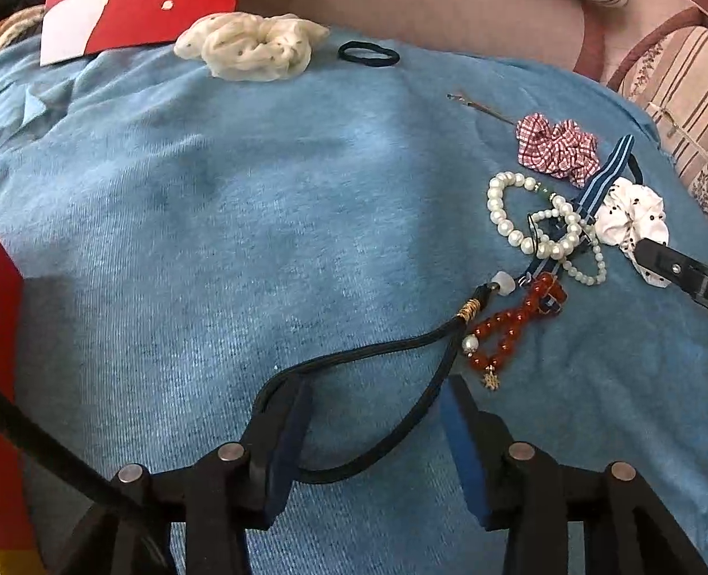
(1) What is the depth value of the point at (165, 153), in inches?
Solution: About 6.1 in
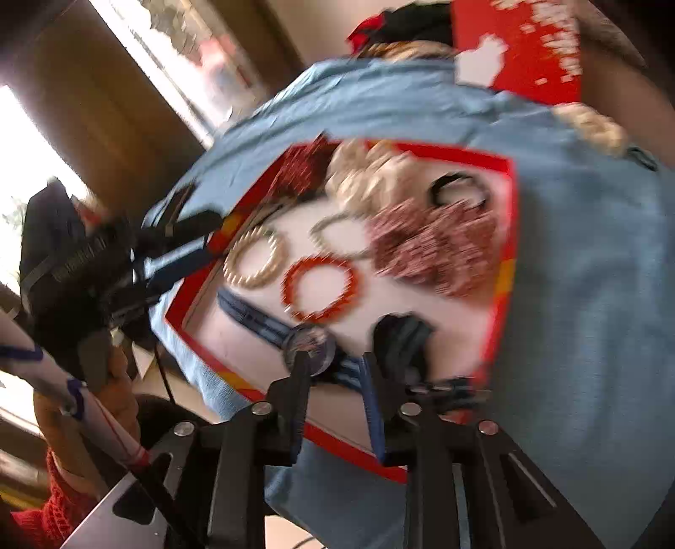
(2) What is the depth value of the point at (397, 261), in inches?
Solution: About 6.3 in
